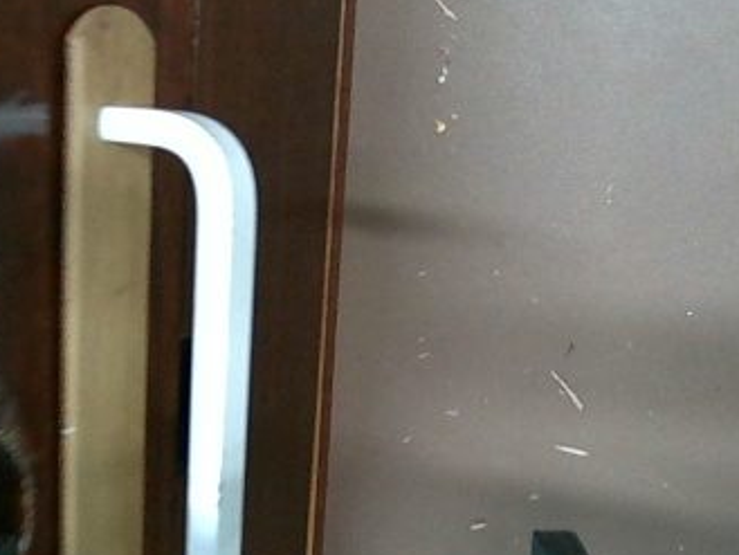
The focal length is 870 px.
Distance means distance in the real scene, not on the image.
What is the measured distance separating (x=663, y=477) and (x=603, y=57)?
0.481 ft

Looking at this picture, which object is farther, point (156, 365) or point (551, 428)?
point (551, 428)

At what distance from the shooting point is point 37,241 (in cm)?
16.2

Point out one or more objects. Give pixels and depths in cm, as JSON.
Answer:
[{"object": "handle", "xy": [214, 407], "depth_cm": 17.7}]

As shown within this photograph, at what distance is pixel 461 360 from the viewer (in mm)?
327

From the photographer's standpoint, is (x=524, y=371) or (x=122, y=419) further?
(x=524, y=371)

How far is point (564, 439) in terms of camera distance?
0.320 m

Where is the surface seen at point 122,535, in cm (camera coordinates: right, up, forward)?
(-5.8, -6.0, 20.4)

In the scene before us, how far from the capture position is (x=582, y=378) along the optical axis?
314mm

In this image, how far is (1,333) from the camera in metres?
0.157

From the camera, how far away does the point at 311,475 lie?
0.340 m

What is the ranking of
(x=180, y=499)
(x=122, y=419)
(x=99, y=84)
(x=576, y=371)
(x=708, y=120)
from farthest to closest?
1. (x=576, y=371)
2. (x=708, y=120)
3. (x=180, y=499)
4. (x=122, y=419)
5. (x=99, y=84)

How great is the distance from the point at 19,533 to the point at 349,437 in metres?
0.187

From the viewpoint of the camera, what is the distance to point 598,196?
301 millimetres

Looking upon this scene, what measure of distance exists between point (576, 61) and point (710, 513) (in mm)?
162

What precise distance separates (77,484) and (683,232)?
209 mm

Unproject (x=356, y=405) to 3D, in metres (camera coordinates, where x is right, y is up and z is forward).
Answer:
(-0.006, -0.050, 0.345)

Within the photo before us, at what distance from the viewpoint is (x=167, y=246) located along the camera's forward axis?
0.203 meters
